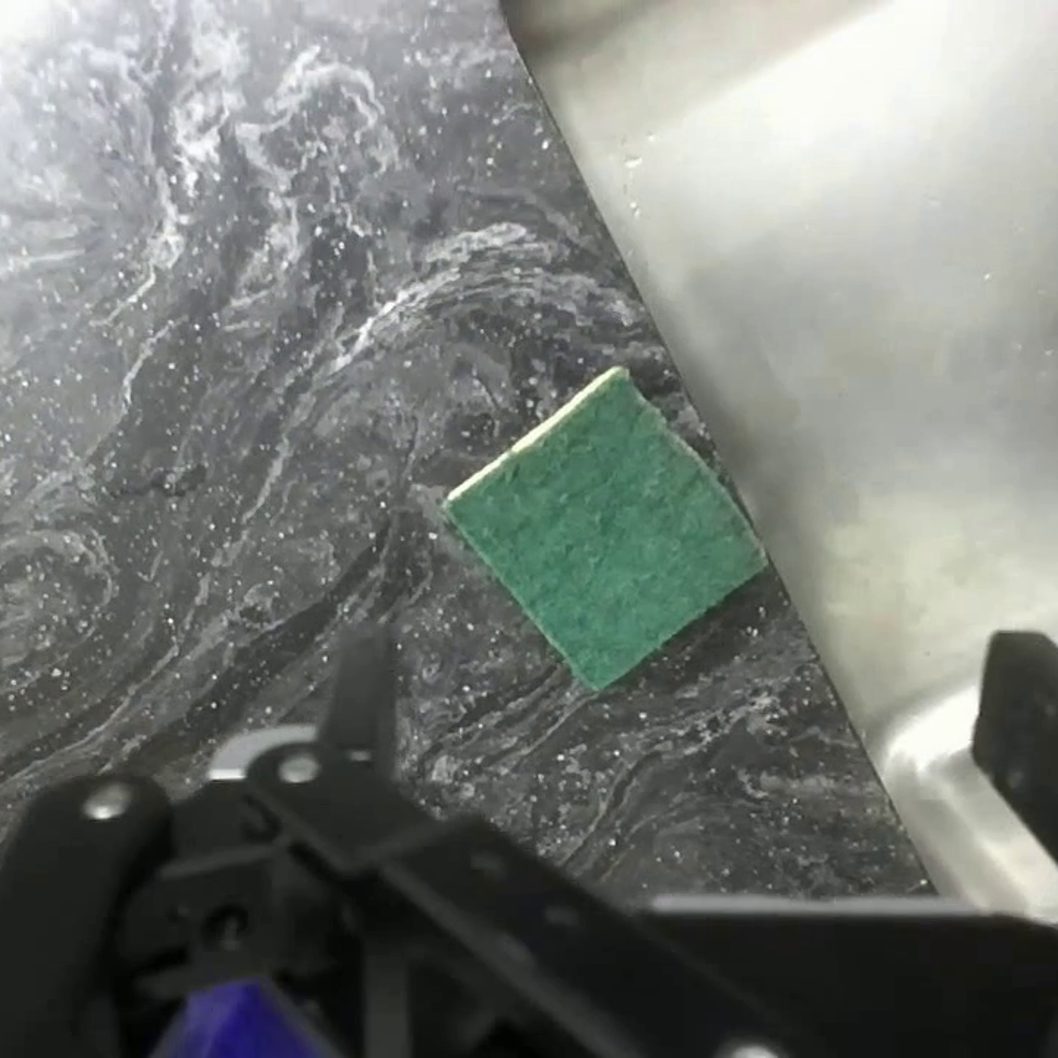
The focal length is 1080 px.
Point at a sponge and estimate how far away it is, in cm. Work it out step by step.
Location: (595, 516)
Opposite edges: (530, 430), (683, 626)
Apparent size = √((683 − 530)² + (626 − 430)²) = 249 px
Real size ≈ 8.1 cm
Distance from the camera = focal length × real size / apparent size = 1080 × 8.1 / 249 = 35.1 cm
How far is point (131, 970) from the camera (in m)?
0.094
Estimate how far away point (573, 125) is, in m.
0.444
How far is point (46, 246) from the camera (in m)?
0.335
